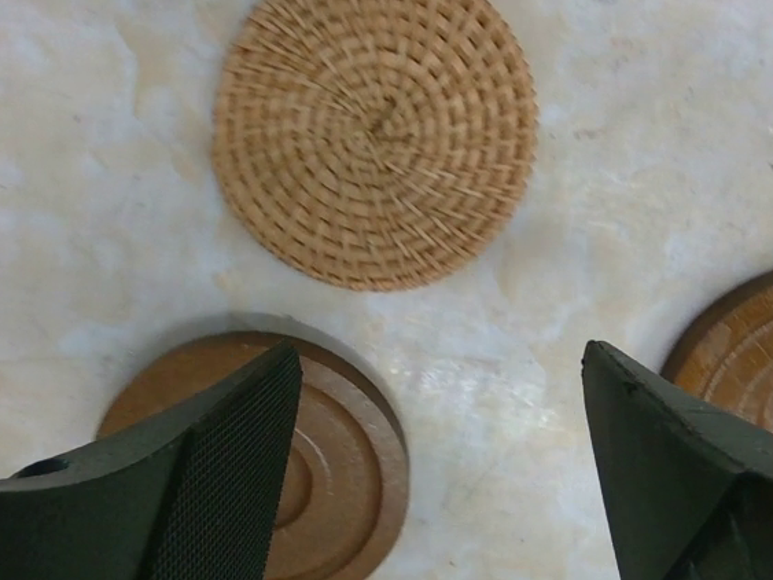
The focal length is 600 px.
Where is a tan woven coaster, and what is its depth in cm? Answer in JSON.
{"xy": [376, 112], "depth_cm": 17.6}
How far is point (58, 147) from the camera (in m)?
0.183
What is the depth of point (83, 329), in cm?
20.0
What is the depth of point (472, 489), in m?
0.220
